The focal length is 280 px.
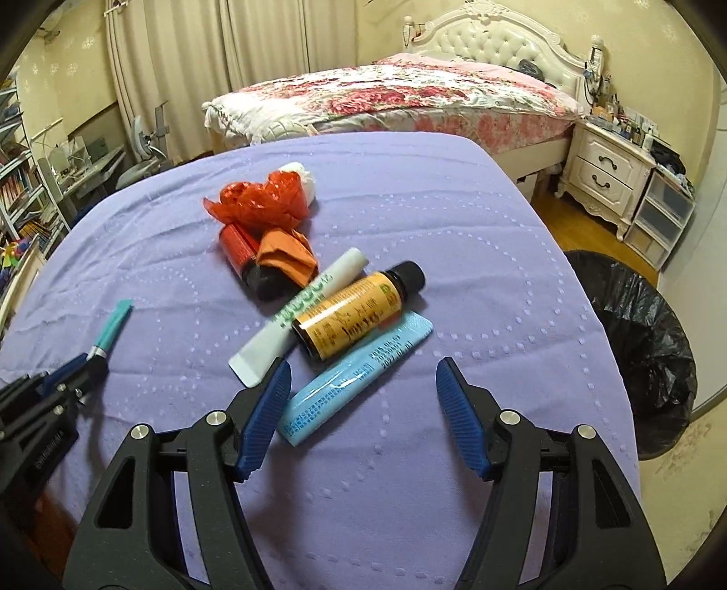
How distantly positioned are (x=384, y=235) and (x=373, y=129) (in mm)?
491

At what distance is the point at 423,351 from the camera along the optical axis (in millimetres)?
134

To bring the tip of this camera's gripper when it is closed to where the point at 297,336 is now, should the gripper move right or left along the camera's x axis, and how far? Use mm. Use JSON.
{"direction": "left", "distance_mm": 33}

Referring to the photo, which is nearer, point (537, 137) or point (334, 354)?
point (334, 354)

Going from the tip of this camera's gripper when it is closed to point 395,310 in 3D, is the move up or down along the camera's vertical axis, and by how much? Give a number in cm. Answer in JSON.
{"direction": "up", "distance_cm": 2.8}

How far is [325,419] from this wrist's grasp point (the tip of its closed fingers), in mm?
31

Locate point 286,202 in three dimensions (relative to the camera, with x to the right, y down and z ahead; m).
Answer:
(-0.053, -0.062, 0.179)

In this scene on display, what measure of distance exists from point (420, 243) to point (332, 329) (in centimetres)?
9.5

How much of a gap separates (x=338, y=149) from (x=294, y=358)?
277 mm

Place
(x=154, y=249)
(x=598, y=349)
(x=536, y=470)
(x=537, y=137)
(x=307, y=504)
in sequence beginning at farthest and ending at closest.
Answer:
1. (x=537, y=137)
2. (x=154, y=249)
3. (x=598, y=349)
4. (x=307, y=504)
5. (x=536, y=470)

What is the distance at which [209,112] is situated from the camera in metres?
1.309

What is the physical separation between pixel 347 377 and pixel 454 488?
6.8cm

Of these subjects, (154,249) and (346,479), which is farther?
(154,249)

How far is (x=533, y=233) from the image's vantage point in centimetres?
18.8

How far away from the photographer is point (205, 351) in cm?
14.0

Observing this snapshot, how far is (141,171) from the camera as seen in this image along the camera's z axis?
4.674 ft

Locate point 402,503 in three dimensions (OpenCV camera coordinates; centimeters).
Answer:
(1.5, 8.4, 8.8)

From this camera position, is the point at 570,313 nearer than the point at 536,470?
No

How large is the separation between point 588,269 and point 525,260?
0.726 feet

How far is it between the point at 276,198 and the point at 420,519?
0.195 metres

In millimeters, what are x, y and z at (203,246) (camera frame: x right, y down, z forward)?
(-135, -39, 206)

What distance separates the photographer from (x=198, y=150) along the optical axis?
7.081 ft

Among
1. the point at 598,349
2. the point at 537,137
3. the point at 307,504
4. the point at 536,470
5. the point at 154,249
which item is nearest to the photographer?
the point at 536,470

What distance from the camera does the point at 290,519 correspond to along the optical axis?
0.278 feet

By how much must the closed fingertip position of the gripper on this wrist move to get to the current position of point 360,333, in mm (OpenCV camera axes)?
(-3, -17, 3)

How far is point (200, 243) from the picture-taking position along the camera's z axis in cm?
21.0

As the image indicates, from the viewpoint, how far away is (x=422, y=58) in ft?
5.309
